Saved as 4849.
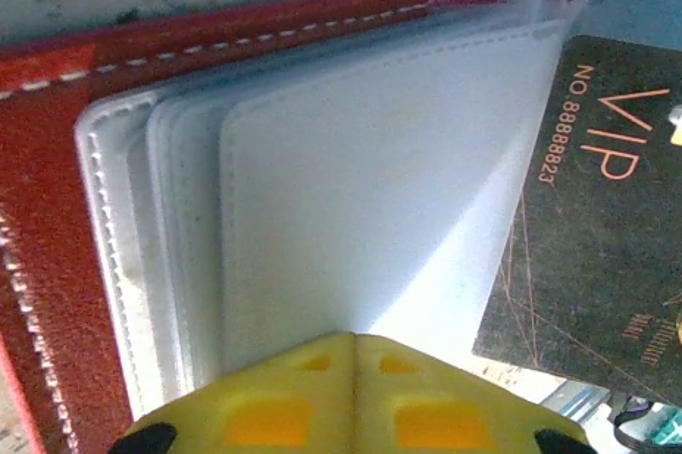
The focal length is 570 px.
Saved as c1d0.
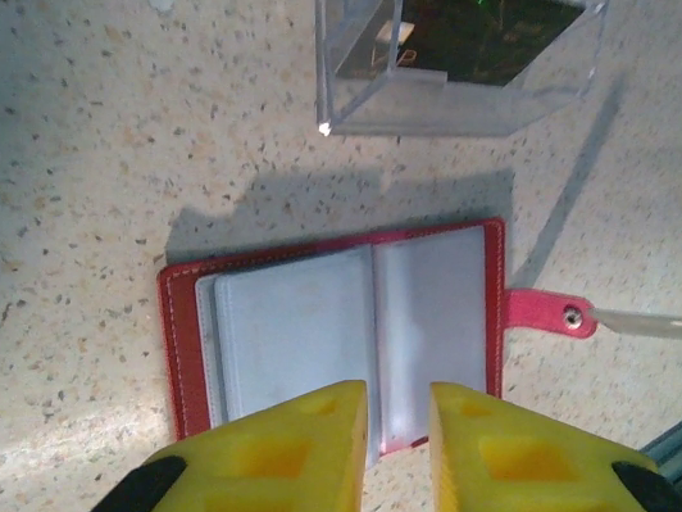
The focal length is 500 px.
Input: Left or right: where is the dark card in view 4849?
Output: right
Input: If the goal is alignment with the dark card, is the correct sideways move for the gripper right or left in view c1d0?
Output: right
